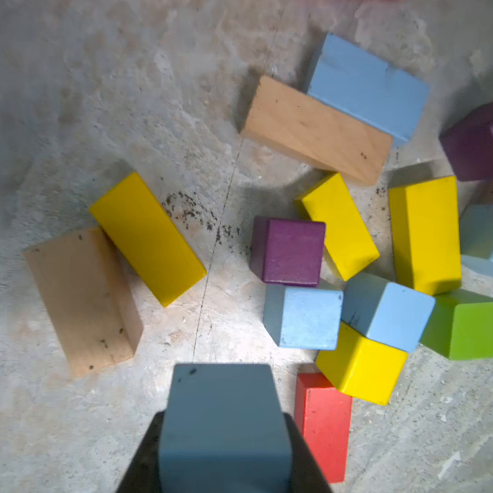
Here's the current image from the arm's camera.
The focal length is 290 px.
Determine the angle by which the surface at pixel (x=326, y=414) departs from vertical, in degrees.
88
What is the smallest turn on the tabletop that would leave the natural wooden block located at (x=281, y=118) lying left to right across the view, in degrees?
21
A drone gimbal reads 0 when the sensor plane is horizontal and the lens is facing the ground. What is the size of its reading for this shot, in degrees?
14
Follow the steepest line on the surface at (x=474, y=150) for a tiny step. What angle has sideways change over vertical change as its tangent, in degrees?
1
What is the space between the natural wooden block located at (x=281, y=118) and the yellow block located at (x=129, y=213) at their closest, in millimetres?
52
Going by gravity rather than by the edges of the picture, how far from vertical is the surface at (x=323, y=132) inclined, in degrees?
88
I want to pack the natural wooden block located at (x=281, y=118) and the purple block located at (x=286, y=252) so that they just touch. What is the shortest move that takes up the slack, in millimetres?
27
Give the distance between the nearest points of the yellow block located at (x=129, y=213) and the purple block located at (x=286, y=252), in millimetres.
24
